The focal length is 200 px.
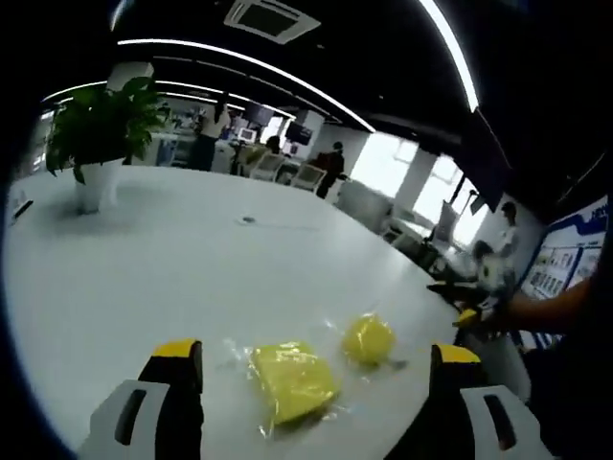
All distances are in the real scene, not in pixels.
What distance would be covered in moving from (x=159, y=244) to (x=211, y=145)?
8.205 ft

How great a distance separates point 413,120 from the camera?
11.232 ft

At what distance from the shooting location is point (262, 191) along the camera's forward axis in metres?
0.90

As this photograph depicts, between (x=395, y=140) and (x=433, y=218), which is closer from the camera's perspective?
(x=433, y=218)

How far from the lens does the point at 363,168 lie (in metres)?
5.33

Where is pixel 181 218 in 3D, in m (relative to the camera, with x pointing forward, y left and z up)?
(0.414, 0.333, 0.078)

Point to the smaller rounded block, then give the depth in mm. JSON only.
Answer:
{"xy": [370, 337], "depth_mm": 273}

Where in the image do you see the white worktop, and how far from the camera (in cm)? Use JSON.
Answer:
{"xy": [172, 278], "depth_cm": 25.8}

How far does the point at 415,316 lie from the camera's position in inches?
17.94

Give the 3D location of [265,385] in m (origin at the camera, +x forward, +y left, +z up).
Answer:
(0.159, 0.049, -0.130)

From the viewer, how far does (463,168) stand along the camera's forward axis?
2.296 ft

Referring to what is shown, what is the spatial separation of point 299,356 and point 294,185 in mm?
3153

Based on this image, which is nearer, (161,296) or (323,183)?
(161,296)

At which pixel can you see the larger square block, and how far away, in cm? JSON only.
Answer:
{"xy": [291, 380], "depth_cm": 17.1}

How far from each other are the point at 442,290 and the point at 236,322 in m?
0.41

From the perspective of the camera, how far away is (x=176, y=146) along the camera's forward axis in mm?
2086

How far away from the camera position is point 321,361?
0.21 m

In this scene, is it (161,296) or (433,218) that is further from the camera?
(433,218)

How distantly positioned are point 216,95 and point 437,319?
725.6cm

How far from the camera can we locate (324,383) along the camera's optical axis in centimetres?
18.2
